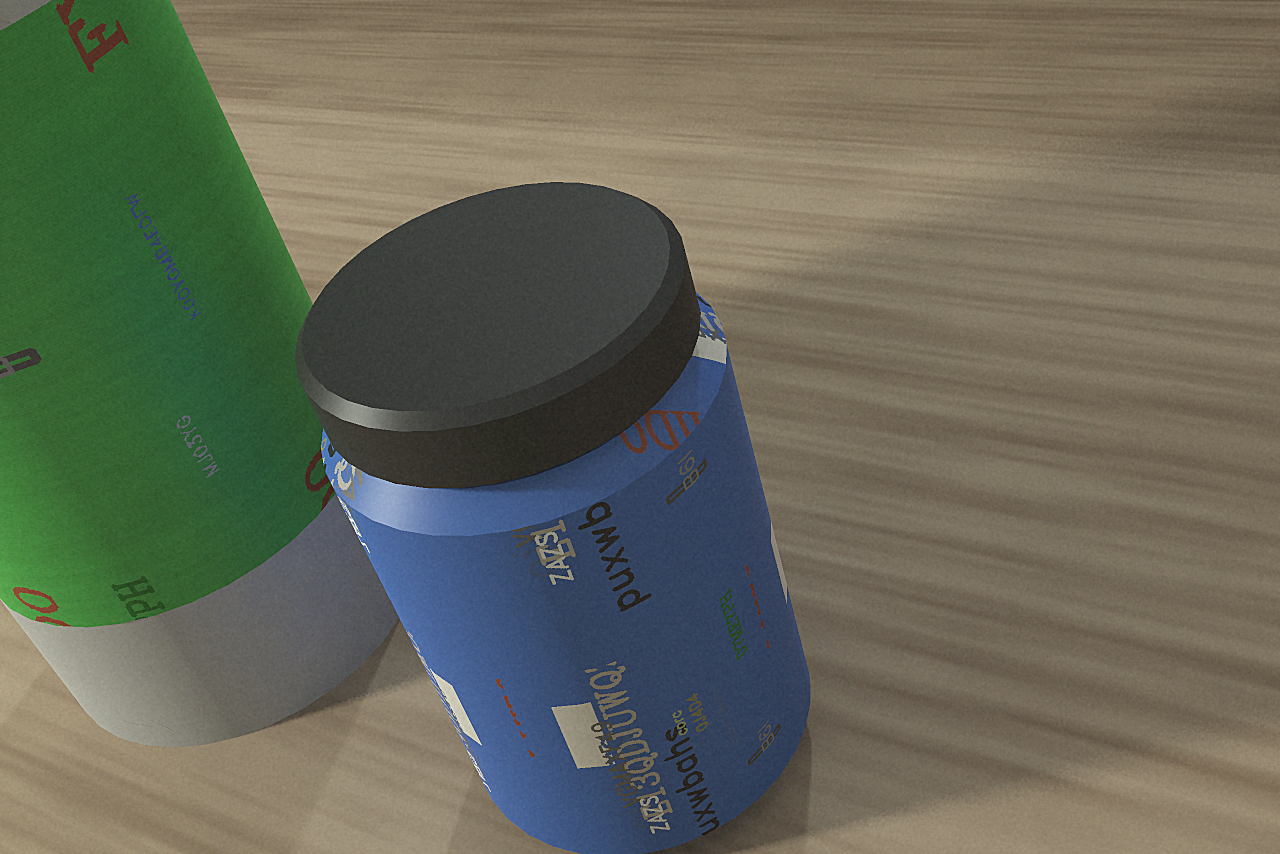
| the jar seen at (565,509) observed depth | 8 in |
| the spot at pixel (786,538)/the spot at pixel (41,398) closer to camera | the spot at pixel (41,398) |
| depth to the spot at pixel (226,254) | 11 in |
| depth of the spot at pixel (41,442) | 10 in |
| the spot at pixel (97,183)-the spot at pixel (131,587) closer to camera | the spot at pixel (97,183) |
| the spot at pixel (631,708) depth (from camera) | 9 in |
